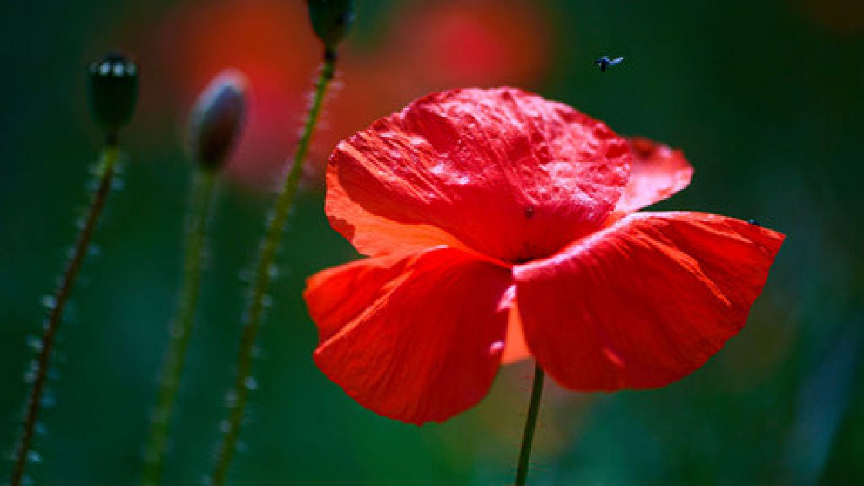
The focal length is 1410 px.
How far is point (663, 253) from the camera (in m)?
0.22
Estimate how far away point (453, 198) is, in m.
0.23
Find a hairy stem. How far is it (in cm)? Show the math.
Pixel: (530, 427)
Edges: (520, 485), (539, 364)
Size in pixels = sqrt((539 - 520)^2 + (485 - 364)^2) = 122 px
Real size ≈ 1.8 cm
Distance = focal length * real size / size in pixels = 1410 * 1.8 / 122 = 20.8 cm
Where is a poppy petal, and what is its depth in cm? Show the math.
Pixel: (477, 176)
Edges: (329, 184), (627, 166)
Size in pixels = sqrt((627 - 329)^2 + (184 - 166)^2) = 299 px
Real size ≈ 4.9 cm
Distance = focal length * real size / size in pixels = 1410 * 4.9 / 299 = 23.1 cm
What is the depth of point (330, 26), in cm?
22.9
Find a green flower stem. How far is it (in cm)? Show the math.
Pixel: (180, 324)
Edges: (151, 485), (208, 171)
Size in pixels = sqrt((208 - 151)^2 + (485 - 171)^2) = 319 px
Real size ≈ 5.7 cm
Distance = focal length * real size / size in pixels = 1410 * 5.7 / 319 = 25.2 cm
